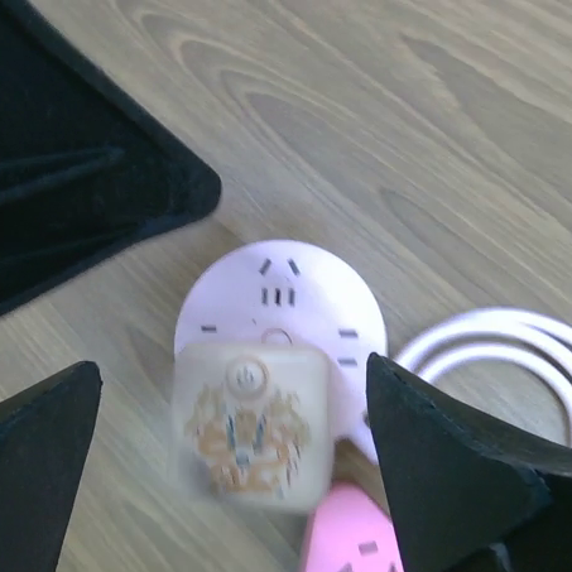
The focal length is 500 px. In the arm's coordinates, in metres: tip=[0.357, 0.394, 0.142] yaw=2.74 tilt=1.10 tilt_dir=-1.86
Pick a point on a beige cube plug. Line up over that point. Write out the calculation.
Beige cube plug: pixel (253, 438)
Spot straight below the gripper: (250, 377)
Gap right in the image ≈ 0.000 m
Gap up in the image ≈ -0.021 m
Image right, in the arm's axes = (cos(yaw), sin(yaw)) = (cos(2.74), sin(2.74)) = (-0.920, 0.391)
Image up, in the arm's axes = (-sin(yaw), cos(yaw)) = (-0.391, -0.920)
Move = gap right × image right + gap up × image up = 0.000 × (-0.920, 0.391) + (-0.021) × (-0.391, -0.920) = (0.008, 0.019) m
New position = tip + move = (0.357, 0.394) + (0.008, 0.019) = (0.365, 0.413) m
Distance to move = √(0.008² + 0.019²) = 0.021 m
Lined up before the move (within 0.02 m)? 0.021 ≥ 0.02, so no
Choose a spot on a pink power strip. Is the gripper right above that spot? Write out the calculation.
Pink power strip: pixel (351, 567)
Spot straight below the gripper: (250, 377)
Gap right in the image ≈ 0.028 m
Gap up in the image ≈ -0.075 m
Image right, in the arm's axes = (cos(yaw), sin(yaw)) = (cos(2.74), sin(2.74)) = (-0.920, 0.391)
Image up, in the arm's axes = (-sin(yaw), cos(yaw)) = (-0.391, -0.920)
Move = gap right × image right + gap up × image up = 0.028 × (-0.920, 0.391) + (-0.075) × (-0.391, -0.920) = (0.004, 0.080) m
New position = tip + move = (0.357, 0.394) + (0.004, 0.080) = (0.361, 0.474) m
Distance to move = √(0.004² + 0.080²) = 0.080 m
Lined up (within 0.02 m)? 0.080 ≥ 0.02, so no
